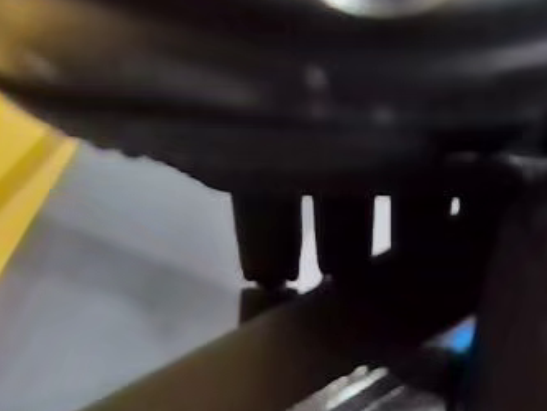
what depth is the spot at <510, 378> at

Around 1.8 in.

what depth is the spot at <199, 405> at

Around 3.2 in.

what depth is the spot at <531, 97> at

Around 1.7 in.

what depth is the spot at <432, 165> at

Around 1.9 in.

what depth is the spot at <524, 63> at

Around 1.6 in.

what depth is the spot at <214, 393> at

Around 3.2 in.

